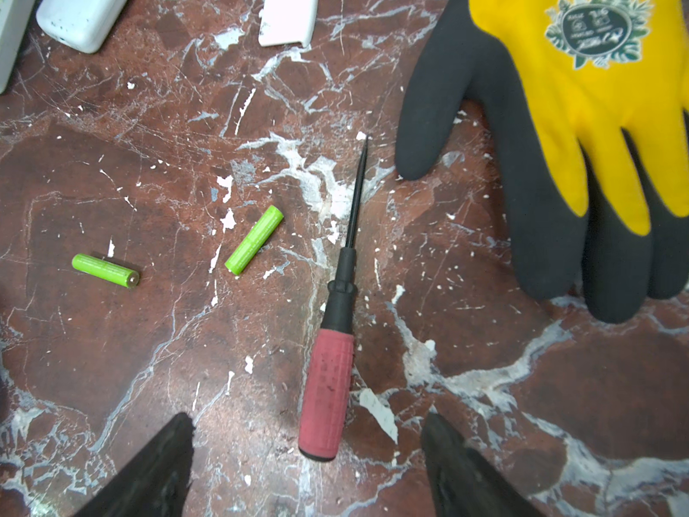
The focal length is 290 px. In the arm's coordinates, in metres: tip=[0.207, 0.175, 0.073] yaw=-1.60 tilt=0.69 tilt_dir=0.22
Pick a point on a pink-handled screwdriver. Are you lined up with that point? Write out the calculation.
Pink-handled screwdriver: at (326, 380)
Going straight down, the gripper lands at: (319, 394)
Offset right in the picture ≈ 0.004 m
Offset up in the picture ≈ 0.006 m
Picture right, in the arm's axes = (cos(yaw), sin(yaw)) = (cos(-1.60), sin(-1.60)) = (-0.029, -1.000)
Picture up, in the arm's axes = (-sin(yaw), cos(yaw)) = (1.000, -0.029)
Move = offset right × picture right + offset up × picture up = 0.004 × (-0.029, -1.000) + 0.006 × (1.000, -0.029) = (0.006, -0.004) m
Goal = tip + move = (0.207, 0.175) + (0.006, -0.004) = (0.213, 0.171) m
Distance to move = √(0.006² + (-0.004)²) = 0.007 m
Lined up (within 0.02 m)? 0.007 < 0.02, so yes
